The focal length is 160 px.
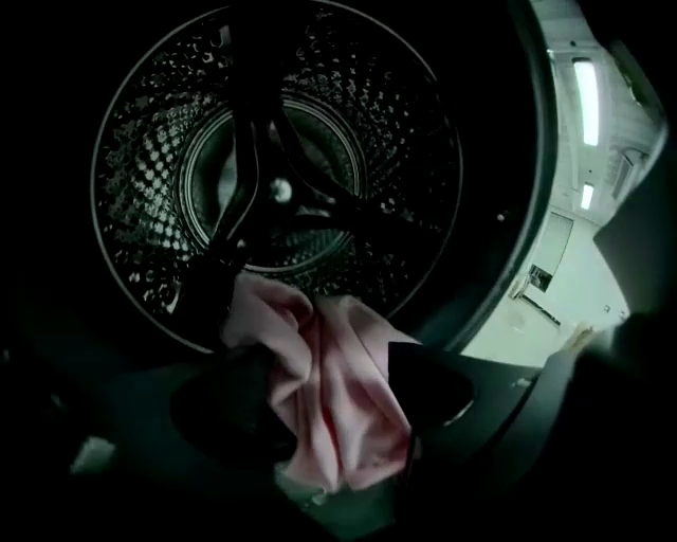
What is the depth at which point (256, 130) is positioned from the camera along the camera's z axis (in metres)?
0.286

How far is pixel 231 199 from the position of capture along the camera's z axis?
1.093 ft

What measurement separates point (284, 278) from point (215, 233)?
0.246 metres

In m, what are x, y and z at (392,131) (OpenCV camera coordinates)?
(0.125, -0.297, 0.272)

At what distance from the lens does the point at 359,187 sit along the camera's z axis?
18.87 inches

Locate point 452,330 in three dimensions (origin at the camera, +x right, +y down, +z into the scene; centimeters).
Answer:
(14.1, 7.5, 16.1)

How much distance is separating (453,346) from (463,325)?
31mm

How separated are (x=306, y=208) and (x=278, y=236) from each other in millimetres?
119

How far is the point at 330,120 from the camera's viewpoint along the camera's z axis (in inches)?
13.59

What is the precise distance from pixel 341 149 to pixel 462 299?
476mm

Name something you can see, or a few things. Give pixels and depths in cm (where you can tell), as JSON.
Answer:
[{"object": "steel drum", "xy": [280, 191], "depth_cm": 41.3}, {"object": "pink garment", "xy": [328, 392]}]

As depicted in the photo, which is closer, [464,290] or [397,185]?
[464,290]

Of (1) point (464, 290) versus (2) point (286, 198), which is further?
(2) point (286, 198)

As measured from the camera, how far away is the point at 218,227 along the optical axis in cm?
35.5

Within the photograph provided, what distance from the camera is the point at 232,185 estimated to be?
31.8 centimetres

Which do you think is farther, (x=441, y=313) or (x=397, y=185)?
(x=397, y=185)

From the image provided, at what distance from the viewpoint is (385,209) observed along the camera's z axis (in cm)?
40.9

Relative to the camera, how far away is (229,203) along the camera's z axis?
33.6cm
